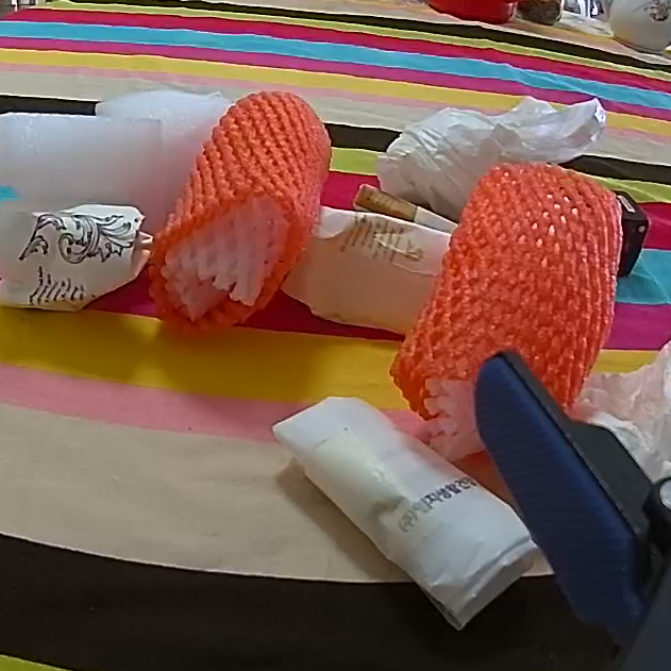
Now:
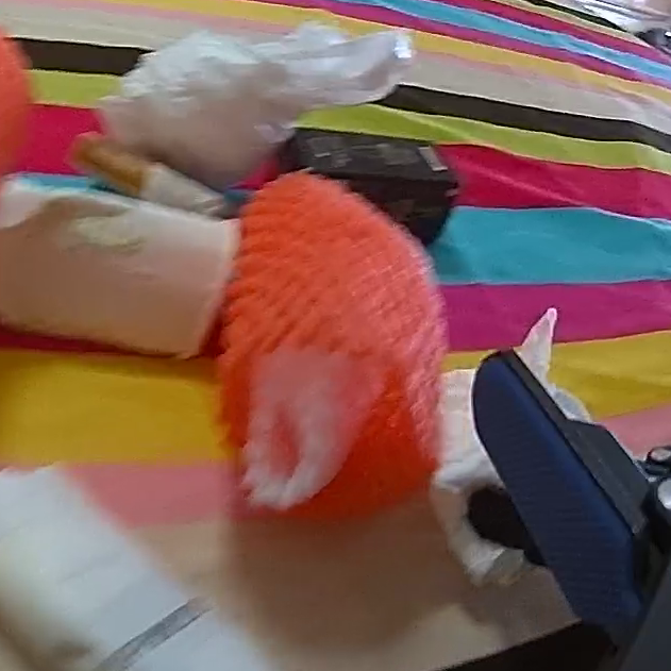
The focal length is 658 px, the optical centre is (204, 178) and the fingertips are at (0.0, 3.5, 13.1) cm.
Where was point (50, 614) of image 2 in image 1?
[370, 481]
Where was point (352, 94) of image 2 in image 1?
[565, 150]
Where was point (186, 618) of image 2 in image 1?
[464, 484]
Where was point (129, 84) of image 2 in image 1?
[396, 147]
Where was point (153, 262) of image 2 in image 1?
[430, 266]
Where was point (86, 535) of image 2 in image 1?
[390, 435]
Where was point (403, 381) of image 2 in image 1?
[601, 365]
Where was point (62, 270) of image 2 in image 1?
[365, 272]
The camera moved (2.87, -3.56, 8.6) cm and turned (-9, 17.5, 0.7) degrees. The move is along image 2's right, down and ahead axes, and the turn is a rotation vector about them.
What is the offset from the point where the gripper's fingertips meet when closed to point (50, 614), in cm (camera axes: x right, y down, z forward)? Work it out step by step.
Same point in image 1: (370, 481)
Lens distortion: too large to triangulate
Estimated depth ~ 12.4 cm
Right of the camera ~ -3.5 cm
Down from the camera ~ 10.0 cm
Offset = (right, down, depth) - fingertips = (-3.5, 10.0, 12.4) - (0.0, 3.5, 13.1) = (-3.5, 6.5, -0.7) cm
Between the fingers? no
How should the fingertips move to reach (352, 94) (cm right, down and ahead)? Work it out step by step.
Same point in image 1: (565, 150)
Lens distortion: noticeable, but triangulation still works here
With the camera's turn undone = (565, 150) rotated by (9, -17.5, -0.7) degrees = (338, 50)
Shift in y = 50 - 94 = -44 px
Pixels from centre = 50 - 178 = -128 px
Depth = (focal length * move down - pixels from centre * move ahead) / shift = (658 * (-3.56) - (-128) * 8.6) / (-44) = (-2342.48 - (-1100.8)) / (-44) = -1241.68 / (-44) = 28.2 cm
Right of the camera ~ 6.5 cm
Down from the camera ~ -3.7 cm
Offset = (right, down, depth) - fingertips = (6.5, -3.7, 28.2) - (0.0, 3.5, 13.1) = (6.5, -7.2, 15.1) cm
Between the fingers? no
